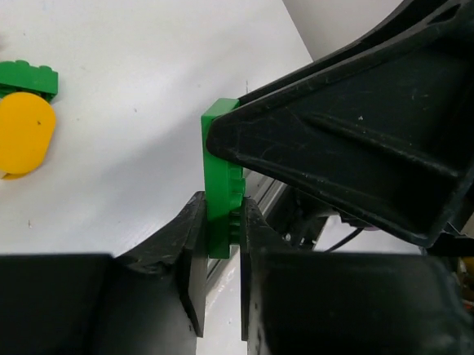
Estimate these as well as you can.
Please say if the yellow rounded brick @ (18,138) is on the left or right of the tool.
Left.
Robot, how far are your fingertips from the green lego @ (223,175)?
Approx. 28 mm.
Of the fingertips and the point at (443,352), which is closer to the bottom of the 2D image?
The point at (443,352).
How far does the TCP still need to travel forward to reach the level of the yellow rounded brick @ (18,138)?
Approx. 79 mm.
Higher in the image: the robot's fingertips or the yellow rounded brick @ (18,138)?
The yellow rounded brick @ (18,138).
